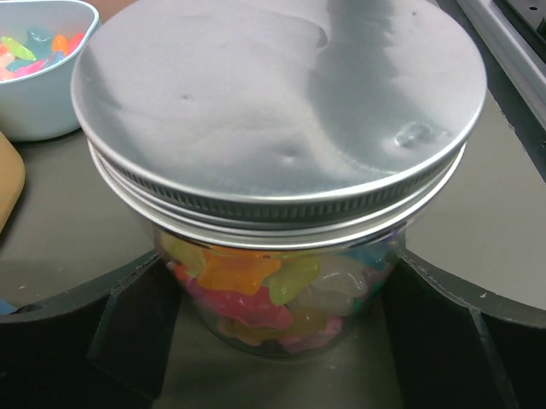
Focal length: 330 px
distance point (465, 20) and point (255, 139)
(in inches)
13.7 inches

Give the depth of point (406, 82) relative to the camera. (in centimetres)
6.3 centimetres

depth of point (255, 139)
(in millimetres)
55 millimetres

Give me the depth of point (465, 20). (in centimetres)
30.7 centimetres

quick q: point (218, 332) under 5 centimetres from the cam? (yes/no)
no

